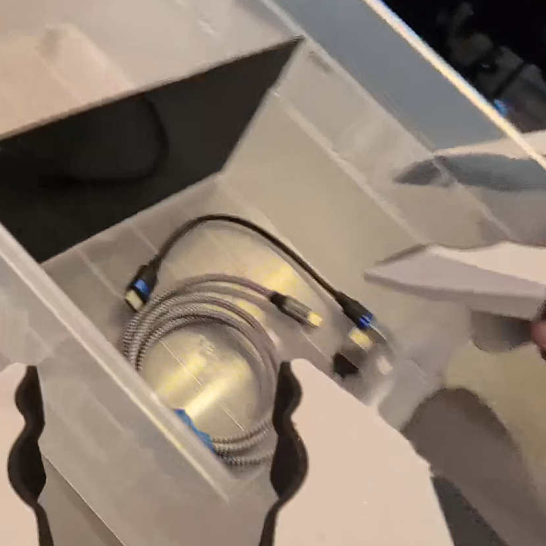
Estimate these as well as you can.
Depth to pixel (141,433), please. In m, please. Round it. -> Around 0.12 m.
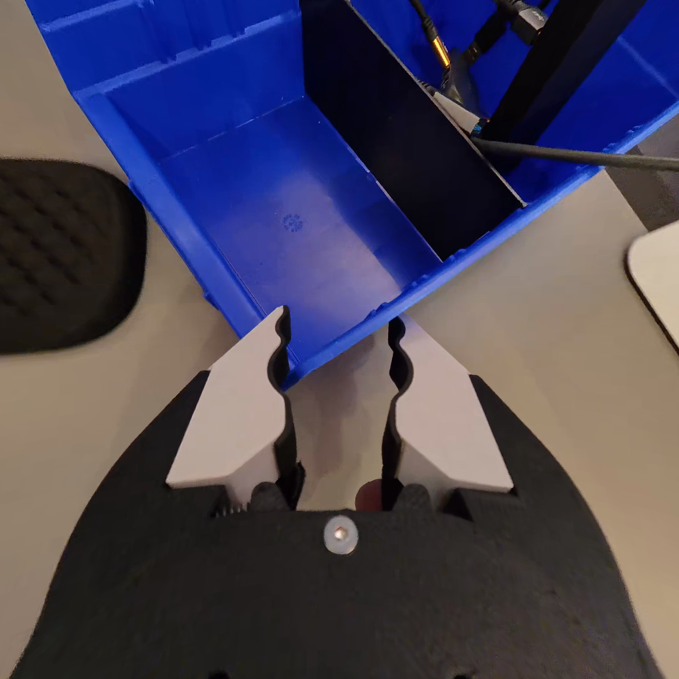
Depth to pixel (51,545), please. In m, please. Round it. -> Around 0.15 m.
